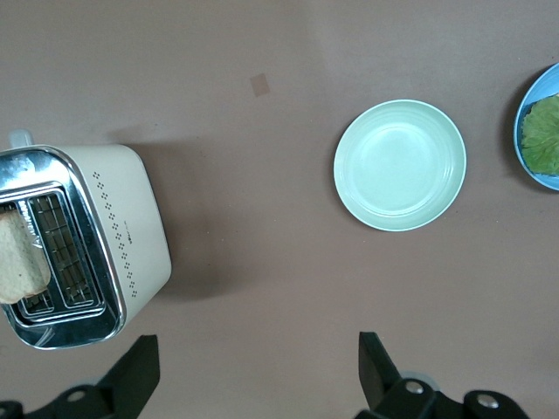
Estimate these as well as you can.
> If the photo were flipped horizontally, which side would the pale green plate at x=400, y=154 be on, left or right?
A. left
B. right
A
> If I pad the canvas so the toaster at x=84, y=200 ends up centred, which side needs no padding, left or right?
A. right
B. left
A
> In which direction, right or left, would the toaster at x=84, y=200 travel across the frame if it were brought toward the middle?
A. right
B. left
A
